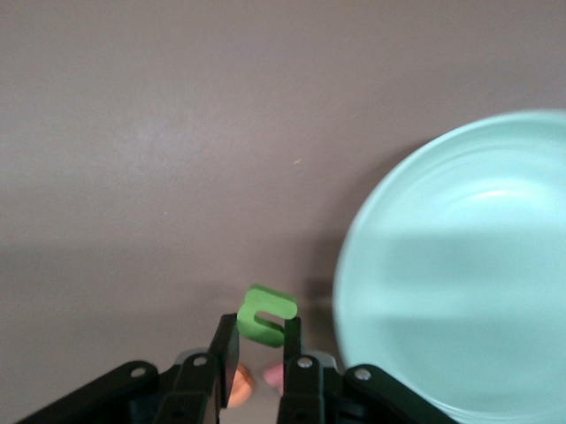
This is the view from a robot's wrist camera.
the green plate at column 460, row 265 depth from viewpoint = 20.4 cm
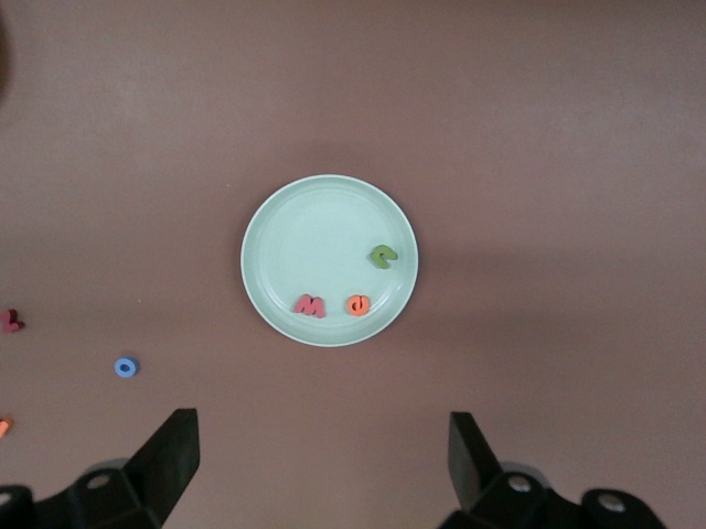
the green plate at column 310, row 236 depth from viewpoint = 49.0 cm
